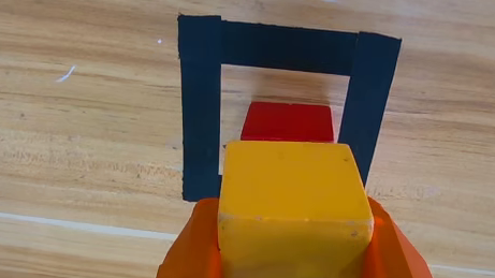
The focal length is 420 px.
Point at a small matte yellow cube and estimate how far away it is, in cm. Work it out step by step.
Position in the image: (295, 218)
Edge pixels: (218, 226), (371, 229)
Apparent span = sqrt((371 - 218)^2 + (229 - 226)^2) = 153 px
Real span: about 4.4 cm
Distance from the camera = focal length * real span / apparent span = 420 * 4.4 / 153 = 12.1 cm
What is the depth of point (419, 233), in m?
0.25
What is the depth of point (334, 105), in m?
0.21
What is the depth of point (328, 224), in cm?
11.9
